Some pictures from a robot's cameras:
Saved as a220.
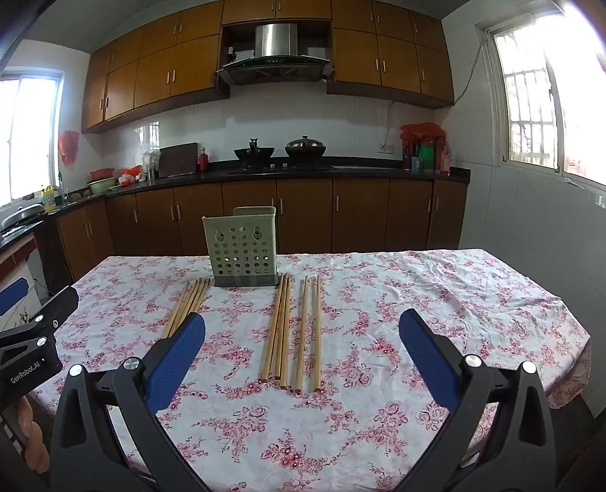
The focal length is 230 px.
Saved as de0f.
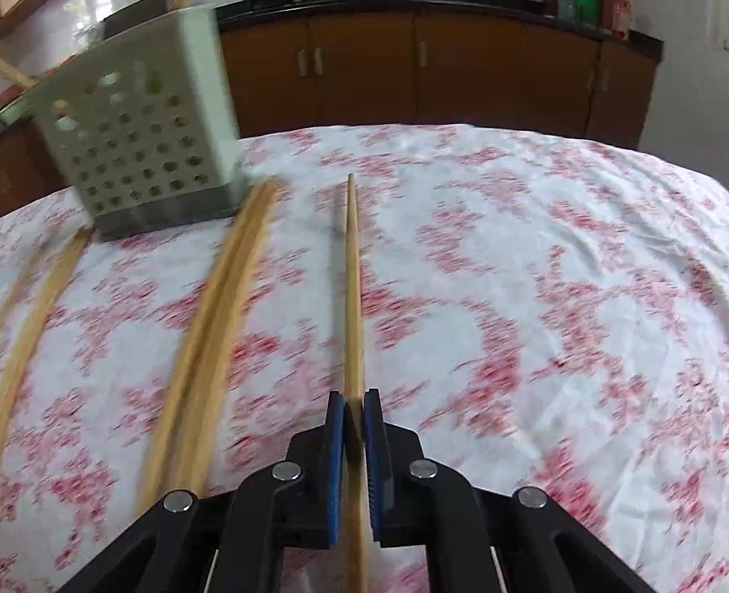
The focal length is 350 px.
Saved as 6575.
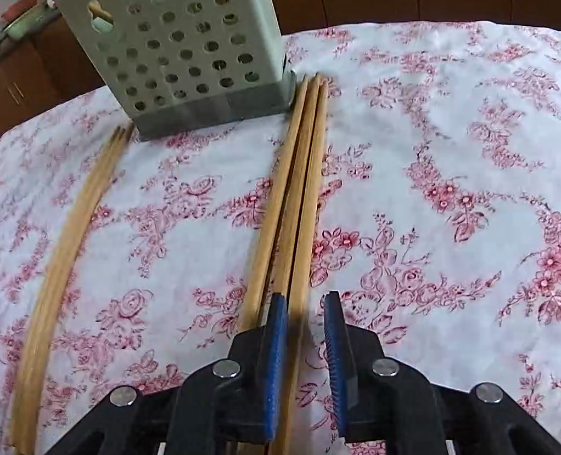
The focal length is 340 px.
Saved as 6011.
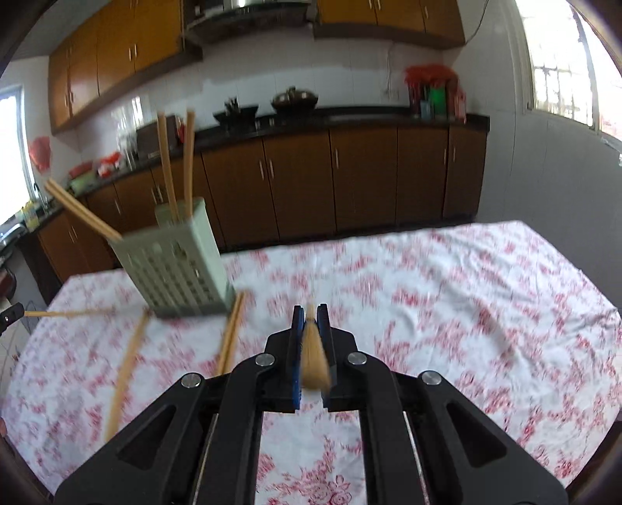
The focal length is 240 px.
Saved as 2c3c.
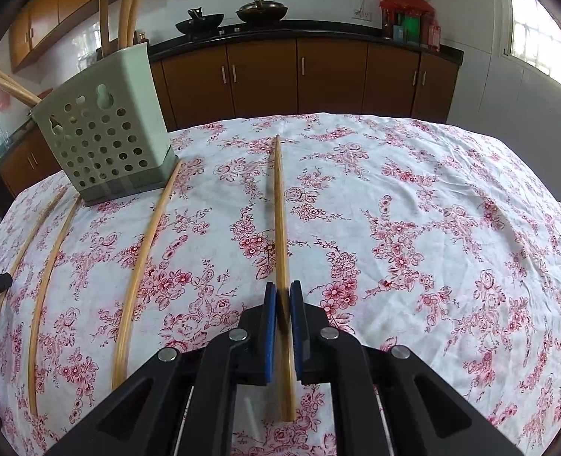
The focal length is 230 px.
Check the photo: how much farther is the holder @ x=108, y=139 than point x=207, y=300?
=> 1.0 in.
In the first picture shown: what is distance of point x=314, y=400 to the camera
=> 8.3 in.
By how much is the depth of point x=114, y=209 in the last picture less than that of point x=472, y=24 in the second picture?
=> 29.2 in.
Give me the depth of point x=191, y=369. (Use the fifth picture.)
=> 2.4 in.
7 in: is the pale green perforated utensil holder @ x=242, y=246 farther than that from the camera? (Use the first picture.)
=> Yes.
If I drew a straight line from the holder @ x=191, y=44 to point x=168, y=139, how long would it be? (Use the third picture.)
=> 3.1 in.
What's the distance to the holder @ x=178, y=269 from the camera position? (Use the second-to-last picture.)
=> 9.7 in.
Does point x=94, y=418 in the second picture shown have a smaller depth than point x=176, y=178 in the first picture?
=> Yes.
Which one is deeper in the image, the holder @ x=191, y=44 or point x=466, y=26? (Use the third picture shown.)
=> Point x=466, y=26.
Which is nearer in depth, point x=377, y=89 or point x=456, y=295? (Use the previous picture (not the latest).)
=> Point x=456, y=295.
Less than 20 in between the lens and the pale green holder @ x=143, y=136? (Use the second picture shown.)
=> Yes.
